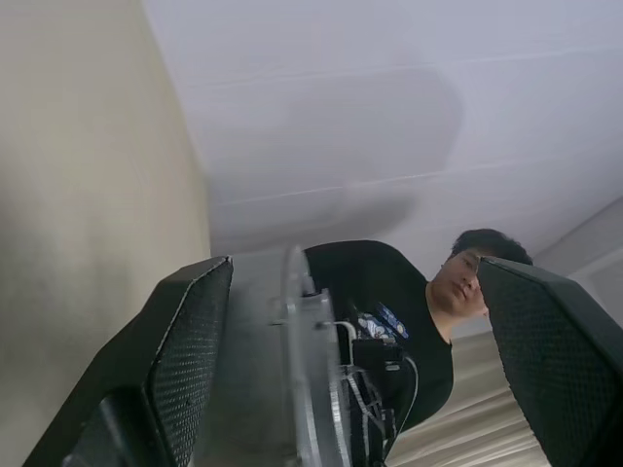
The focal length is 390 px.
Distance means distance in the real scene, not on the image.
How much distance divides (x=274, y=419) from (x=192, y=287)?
0.04m

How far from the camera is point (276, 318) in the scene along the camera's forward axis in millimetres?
99

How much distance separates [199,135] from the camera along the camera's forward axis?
71.6 centimetres

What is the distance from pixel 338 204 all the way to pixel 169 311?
91.8 centimetres

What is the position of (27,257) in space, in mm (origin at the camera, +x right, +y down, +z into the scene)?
(-119, 9, 159)

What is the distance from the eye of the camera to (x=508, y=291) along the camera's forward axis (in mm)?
88

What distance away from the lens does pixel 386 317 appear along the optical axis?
35.12 inches

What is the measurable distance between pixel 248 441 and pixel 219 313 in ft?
0.10

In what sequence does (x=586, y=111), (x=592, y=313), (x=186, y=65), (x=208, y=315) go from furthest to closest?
(x=586, y=111) > (x=186, y=65) > (x=208, y=315) > (x=592, y=313)

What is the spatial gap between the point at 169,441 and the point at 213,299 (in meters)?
0.03

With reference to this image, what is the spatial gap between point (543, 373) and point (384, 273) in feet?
2.79

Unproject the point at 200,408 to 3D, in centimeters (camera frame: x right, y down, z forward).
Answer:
(-2.3, 3.6, 7.9)

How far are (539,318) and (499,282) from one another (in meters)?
0.02

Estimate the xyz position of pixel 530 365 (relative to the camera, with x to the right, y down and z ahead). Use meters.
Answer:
(0.044, 0.026, 0.077)

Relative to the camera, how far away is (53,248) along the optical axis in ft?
0.58

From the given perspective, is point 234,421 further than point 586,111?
No

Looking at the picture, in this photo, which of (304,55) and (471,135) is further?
(471,135)

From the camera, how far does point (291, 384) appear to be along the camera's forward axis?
9.2 centimetres

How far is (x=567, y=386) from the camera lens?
2.59 inches

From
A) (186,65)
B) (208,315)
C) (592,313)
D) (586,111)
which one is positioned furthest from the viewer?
(586,111)

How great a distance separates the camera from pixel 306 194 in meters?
0.93

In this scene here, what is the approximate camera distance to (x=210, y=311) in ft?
0.29

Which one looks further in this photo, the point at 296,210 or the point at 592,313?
the point at 296,210
